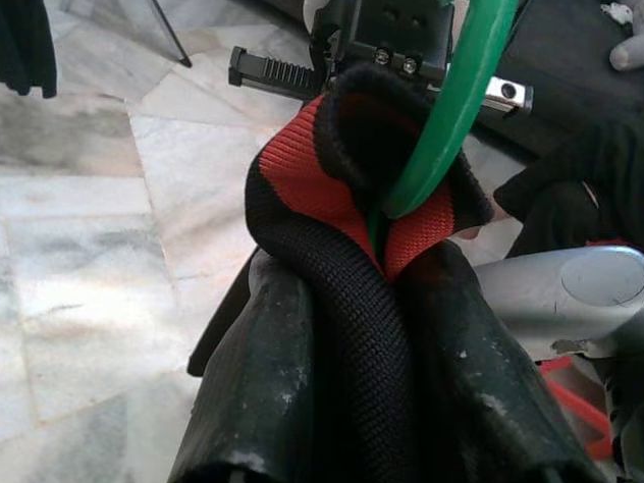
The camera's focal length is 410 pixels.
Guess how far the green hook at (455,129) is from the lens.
The green hook at (455,129) sits about 6.3 cm away.
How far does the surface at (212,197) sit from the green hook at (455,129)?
Estimated: 103.2 cm.
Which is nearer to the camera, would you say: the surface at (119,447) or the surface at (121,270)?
The surface at (119,447) is in front.
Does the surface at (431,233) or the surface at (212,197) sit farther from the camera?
The surface at (212,197) is further.
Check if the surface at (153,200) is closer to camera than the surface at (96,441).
no
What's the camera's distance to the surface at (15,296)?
Maybe 78.7 cm.
